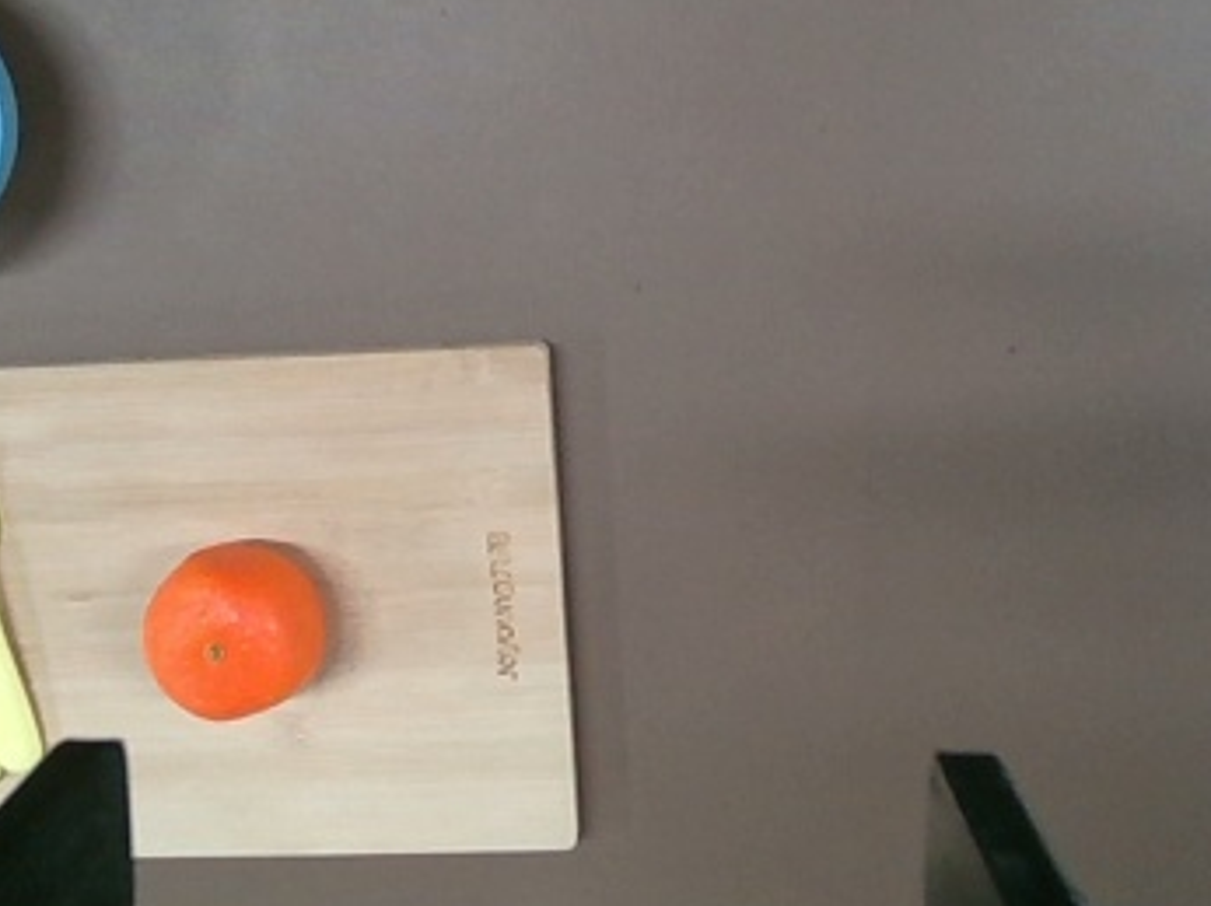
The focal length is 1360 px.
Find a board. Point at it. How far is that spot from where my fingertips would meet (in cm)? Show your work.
Where the fingertips would meet: pixel (531, 828), depth ≈ 16.4 cm
Board: pixel (526, 830), depth ≈ 62.8 cm
Forward = object depth - fingertip depth = 62.8 - 16.4 = 46.4 cm
Right of the fingertips ≈ -3.1 cm
Down from the fingertips ≈ 17.7 cm
Straight-line distance = √(forward² + right² + down²) = √(46.4² + (-3.1)² + 17.7²) = 49.8 cm
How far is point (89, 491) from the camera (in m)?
0.613
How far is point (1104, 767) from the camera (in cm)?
62.3
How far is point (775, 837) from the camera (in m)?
0.635
